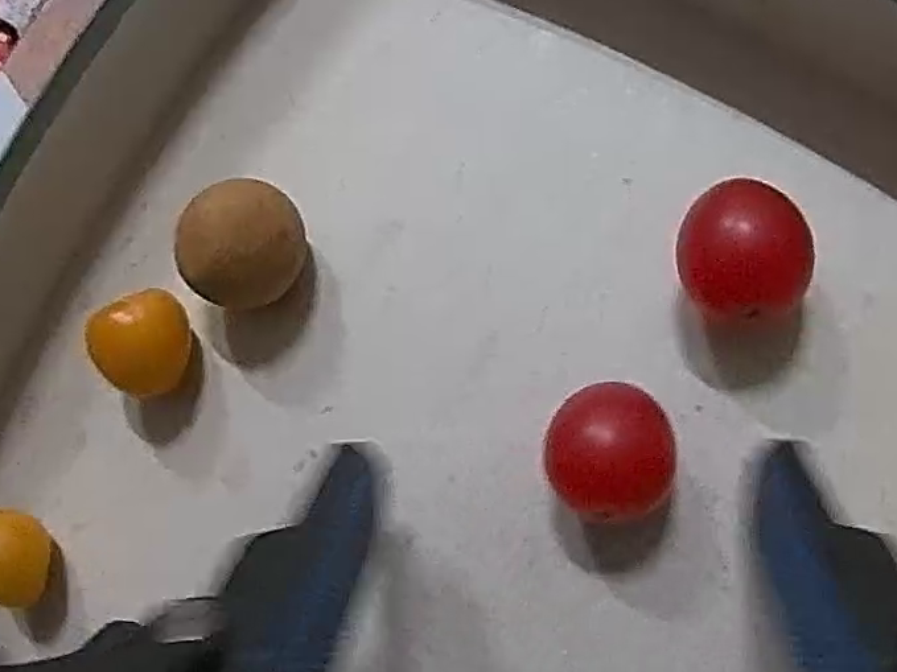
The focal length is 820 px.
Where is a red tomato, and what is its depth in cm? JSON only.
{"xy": [608, 450], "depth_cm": 11.4}
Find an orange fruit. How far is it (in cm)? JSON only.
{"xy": [139, 341], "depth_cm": 13.7}
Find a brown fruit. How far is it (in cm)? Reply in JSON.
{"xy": [241, 243], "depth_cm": 13.4}
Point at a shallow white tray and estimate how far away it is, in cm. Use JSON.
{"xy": [473, 82], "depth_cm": 15.7}
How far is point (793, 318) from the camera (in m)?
0.135
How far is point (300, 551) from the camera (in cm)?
9.0
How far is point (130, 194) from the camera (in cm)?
16.8
